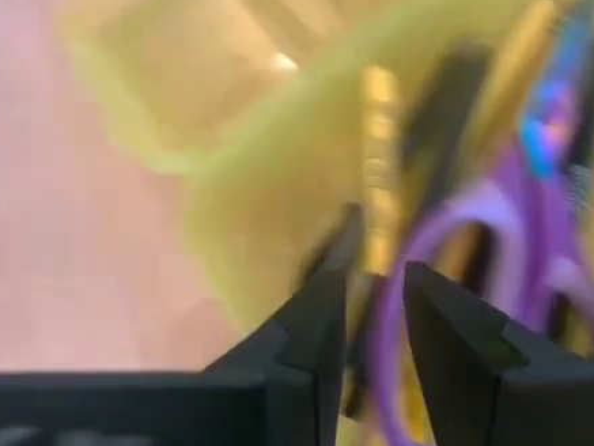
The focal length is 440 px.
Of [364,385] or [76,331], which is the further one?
[76,331]

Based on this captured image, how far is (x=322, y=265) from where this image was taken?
0.16m

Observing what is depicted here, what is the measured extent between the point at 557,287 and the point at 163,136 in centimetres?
16.9

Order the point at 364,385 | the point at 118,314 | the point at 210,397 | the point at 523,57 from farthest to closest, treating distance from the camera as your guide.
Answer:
the point at 118,314, the point at 523,57, the point at 364,385, the point at 210,397

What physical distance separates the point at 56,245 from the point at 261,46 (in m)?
0.13

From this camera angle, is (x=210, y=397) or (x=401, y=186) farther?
(x=401, y=186)

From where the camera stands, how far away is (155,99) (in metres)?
0.21

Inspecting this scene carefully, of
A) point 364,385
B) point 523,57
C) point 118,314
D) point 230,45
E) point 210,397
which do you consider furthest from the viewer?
point 230,45

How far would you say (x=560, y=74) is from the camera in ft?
0.49

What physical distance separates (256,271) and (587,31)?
0.16 m

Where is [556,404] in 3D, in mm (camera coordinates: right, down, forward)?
(27, 19, 43)

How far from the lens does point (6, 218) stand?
20.6cm

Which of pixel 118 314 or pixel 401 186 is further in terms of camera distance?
pixel 118 314

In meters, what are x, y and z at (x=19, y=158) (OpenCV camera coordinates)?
(-0.130, -0.031, 0.216)

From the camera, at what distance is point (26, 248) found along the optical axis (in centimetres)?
19.9

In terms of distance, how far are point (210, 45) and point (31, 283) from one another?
0.13 metres

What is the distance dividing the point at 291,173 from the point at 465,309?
116 mm

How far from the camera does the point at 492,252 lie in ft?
0.42

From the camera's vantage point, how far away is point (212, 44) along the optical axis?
211 mm

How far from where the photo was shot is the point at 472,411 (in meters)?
0.07

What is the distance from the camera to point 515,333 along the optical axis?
0.07 meters

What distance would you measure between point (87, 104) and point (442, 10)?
0.17 meters

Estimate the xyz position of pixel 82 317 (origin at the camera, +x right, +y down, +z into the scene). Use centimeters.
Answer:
(-8.5, 3.8, 18.2)
